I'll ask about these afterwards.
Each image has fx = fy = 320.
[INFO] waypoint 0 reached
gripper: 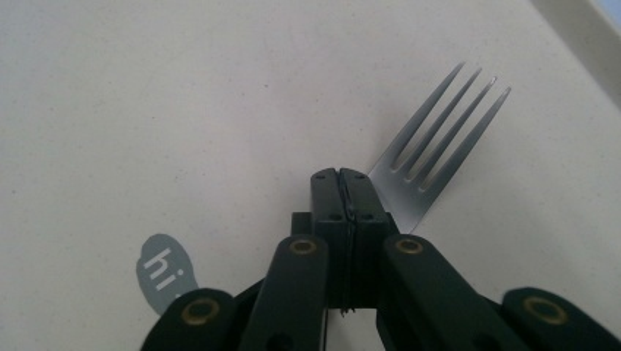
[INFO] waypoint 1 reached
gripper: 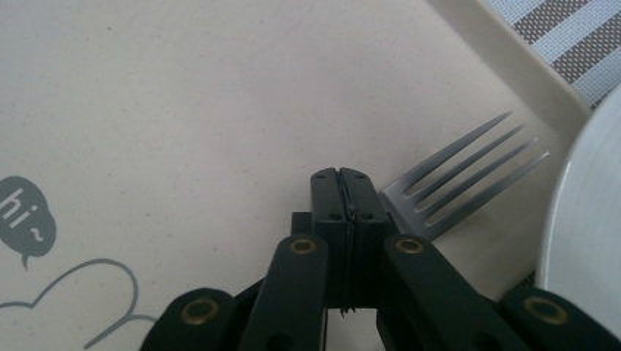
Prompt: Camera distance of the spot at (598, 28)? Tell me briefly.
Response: I'd estimate 14.0 centimeters.

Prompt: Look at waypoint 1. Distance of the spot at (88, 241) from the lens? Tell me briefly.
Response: I'd say 11.3 centimeters.

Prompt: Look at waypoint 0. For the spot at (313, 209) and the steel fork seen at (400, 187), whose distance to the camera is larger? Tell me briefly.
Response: I think the steel fork seen at (400, 187).

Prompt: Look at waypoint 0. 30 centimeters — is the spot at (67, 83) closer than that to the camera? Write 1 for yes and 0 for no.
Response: 1

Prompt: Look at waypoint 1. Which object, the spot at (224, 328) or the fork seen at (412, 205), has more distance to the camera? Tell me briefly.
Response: The fork seen at (412, 205) is the farther one.

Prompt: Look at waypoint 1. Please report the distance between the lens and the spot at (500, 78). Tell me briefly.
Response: It's about 12.7 centimeters away.

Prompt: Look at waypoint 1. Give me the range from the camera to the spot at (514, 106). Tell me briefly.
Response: Depth: 12.4 centimeters.

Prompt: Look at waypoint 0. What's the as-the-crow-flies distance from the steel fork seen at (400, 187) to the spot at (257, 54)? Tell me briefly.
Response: 8.0 centimeters or so.

